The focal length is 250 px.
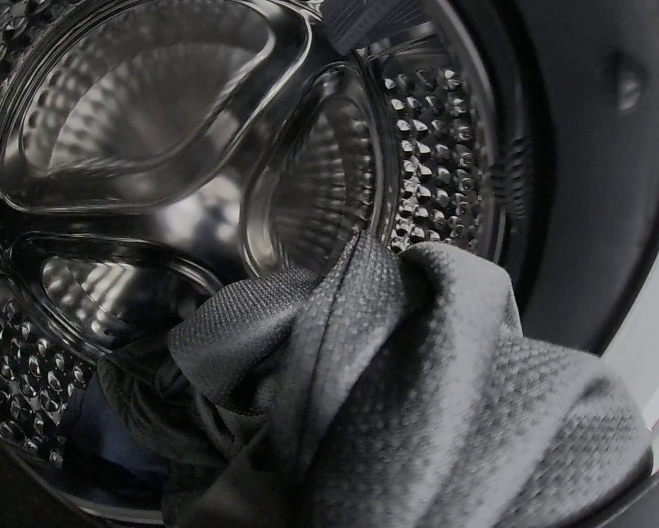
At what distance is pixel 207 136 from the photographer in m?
0.203

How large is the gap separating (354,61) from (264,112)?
0.139m

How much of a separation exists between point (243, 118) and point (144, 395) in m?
0.246

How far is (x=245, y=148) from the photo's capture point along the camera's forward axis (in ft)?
0.742

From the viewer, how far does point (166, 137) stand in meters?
0.187

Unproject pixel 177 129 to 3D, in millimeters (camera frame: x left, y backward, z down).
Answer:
(138, -190, -118)

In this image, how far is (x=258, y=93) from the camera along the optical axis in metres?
0.212

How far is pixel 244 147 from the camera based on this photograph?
0.226m

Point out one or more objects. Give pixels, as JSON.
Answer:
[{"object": "steel drum", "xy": [148, 97]}, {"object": "garment", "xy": [421, 418]}]

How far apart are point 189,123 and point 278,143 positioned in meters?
0.090

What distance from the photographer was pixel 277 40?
20.8 cm

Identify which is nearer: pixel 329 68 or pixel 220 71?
pixel 220 71

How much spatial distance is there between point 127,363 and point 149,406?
0.136 ft

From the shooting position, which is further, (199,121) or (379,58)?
(379,58)

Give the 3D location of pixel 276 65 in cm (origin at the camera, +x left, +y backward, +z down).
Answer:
(5.7, -21.2, -20.1)

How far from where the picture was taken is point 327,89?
25.6cm

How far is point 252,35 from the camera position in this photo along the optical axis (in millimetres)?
194
